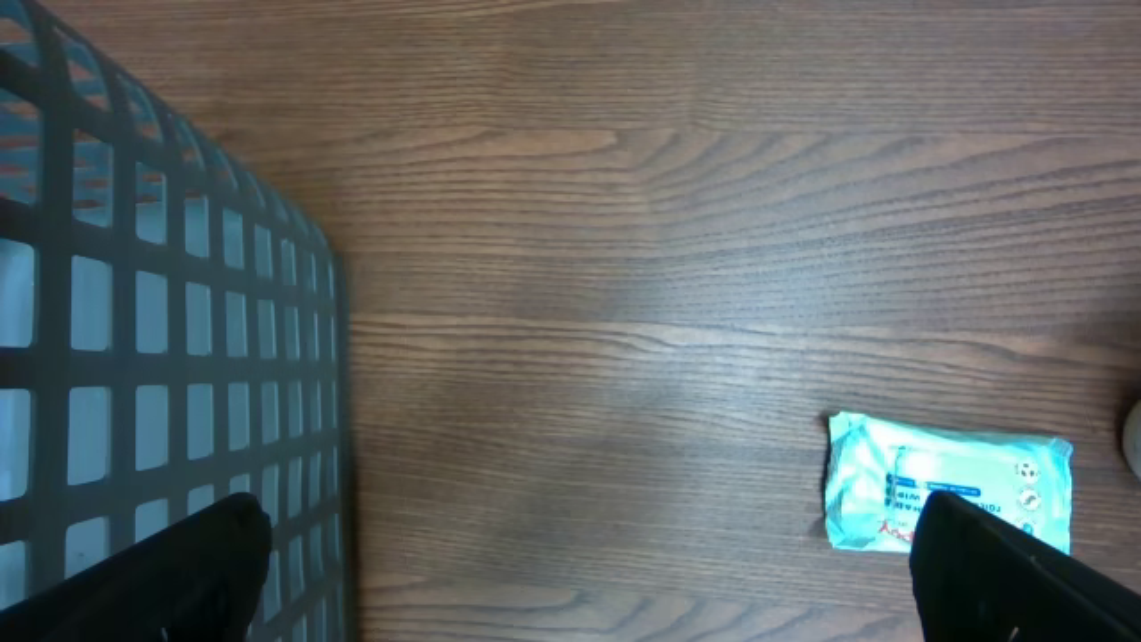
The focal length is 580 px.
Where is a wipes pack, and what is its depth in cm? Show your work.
Position in the image: (897, 460)
Edges: (828, 480), (1070, 492)
Size in pixels = sqrt((1070 - 828)**2 + (492 - 480)**2) = 242 px
Physical size ~ 12.6 cm
Depth = focal length * physical size / size in pixels = 580 * 12.6 / 242 = 30.2 cm
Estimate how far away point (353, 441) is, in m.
0.37
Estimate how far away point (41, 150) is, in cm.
15.2
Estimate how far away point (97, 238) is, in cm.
16.6
